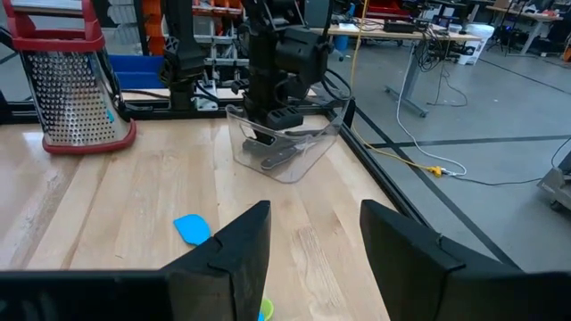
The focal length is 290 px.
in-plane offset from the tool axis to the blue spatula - left by 14.8cm; down by 18.3cm
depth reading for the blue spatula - 42.2cm
